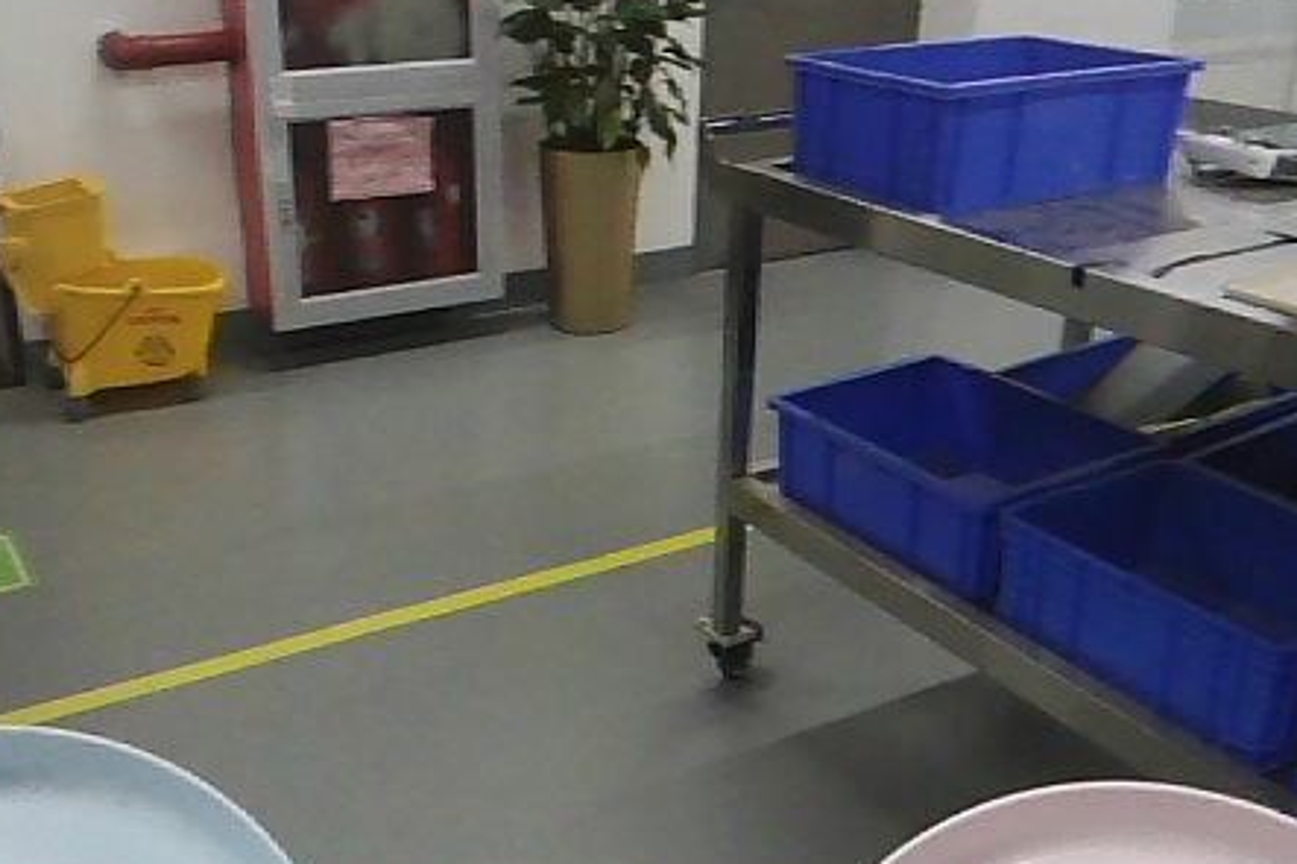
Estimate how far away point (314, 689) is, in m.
2.460
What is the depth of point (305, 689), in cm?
244.9
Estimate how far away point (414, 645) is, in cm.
263.1
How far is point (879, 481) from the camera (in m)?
2.019
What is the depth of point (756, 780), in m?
2.246
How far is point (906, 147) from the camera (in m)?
1.861
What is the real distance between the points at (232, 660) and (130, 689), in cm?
18.1
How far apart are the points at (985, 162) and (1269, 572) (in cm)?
65.6
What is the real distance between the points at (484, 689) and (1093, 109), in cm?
131.6
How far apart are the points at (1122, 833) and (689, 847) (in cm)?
179.9
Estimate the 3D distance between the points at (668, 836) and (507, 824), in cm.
24.0
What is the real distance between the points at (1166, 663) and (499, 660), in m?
1.188
